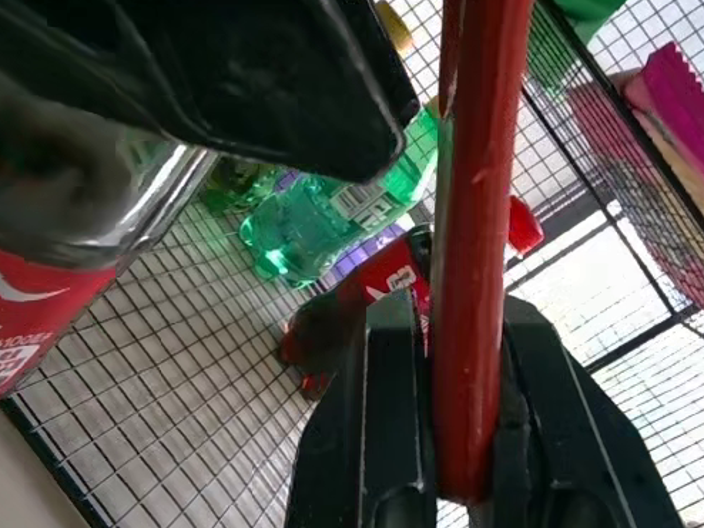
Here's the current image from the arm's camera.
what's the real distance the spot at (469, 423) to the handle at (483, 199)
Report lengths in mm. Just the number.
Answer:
25
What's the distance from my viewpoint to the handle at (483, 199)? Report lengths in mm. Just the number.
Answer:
60
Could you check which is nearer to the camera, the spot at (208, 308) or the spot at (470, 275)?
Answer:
spot at (470, 275)
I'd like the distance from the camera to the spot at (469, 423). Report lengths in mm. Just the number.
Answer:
63
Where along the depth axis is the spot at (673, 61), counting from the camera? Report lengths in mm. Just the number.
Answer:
169
